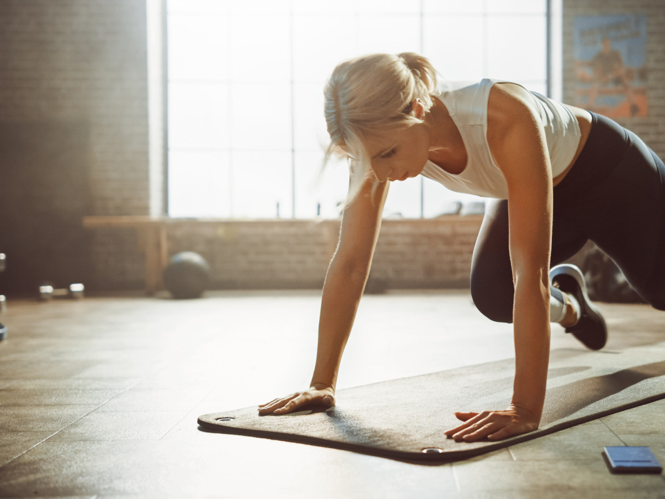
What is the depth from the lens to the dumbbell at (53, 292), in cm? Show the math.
Opposite edges: (39, 292), (84, 290)
Physical span across the view ≈ 38.8 cm
Span in the image = sqrt((84 - 39)^2 + (292 - 290)^2) = 45 px
Focal length ≈ 640 px
Distance = focal length * physical span / span in the image = 640 * 38.8 / 45 = 551.8 cm
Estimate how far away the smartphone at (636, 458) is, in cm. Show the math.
Opposite edges: (606, 460), (658, 460)
Physical span across the view ≈ 9.7 cm
Span in the image = 658 - 606 = 52 px
Distance = focal length * physical span / span in the image = 640 * 9.7 / 52 = 119.4 cm
